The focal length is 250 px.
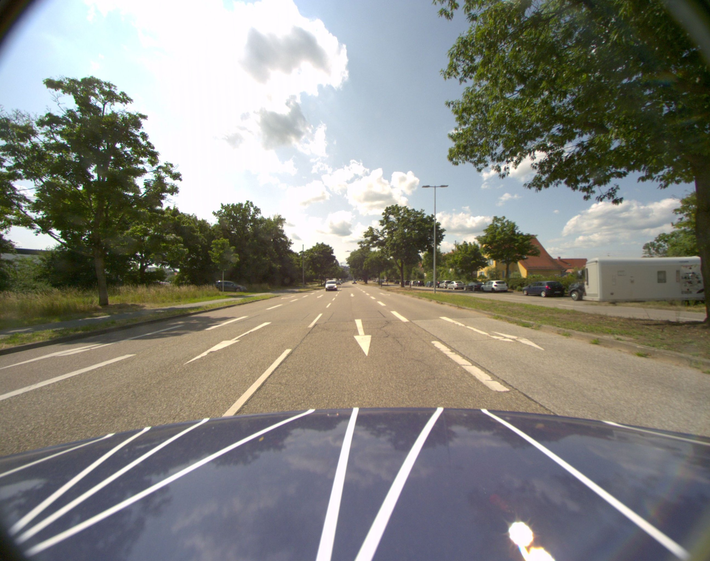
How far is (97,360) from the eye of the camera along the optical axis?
5915 mm

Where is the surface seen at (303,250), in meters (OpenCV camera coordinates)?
(-13.97, -8.63, 65.87)

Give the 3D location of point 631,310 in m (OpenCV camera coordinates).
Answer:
(14.68, 1.47, 13.31)

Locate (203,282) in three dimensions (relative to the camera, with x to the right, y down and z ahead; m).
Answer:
(-25.02, -0.08, 40.69)

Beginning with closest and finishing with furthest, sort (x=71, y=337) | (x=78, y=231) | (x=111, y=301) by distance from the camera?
1. (x=71, y=337)
2. (x=78, y=231)
3. (x=111, y=301)

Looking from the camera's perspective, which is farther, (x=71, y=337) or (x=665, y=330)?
(x=71, y=337)

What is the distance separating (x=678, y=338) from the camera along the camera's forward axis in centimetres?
573

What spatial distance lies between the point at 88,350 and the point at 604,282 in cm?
2662

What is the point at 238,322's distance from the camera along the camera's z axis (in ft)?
36.2

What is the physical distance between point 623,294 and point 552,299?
16.0ft

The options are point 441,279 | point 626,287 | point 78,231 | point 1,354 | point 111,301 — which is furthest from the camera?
point 441,279

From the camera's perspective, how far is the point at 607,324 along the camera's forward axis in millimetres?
7703

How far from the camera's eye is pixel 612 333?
6360 mm

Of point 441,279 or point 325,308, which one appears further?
point 441,279

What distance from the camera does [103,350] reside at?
6.84m

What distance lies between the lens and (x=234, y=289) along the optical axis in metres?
33.9

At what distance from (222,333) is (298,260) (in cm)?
6182

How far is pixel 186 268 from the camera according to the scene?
36.9m

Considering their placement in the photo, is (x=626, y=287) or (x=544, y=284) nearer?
(x=626, y=287)

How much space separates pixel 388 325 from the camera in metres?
9.33

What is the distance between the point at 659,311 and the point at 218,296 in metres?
32.9

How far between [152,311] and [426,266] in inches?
2460

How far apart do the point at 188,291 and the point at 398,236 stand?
2537cm
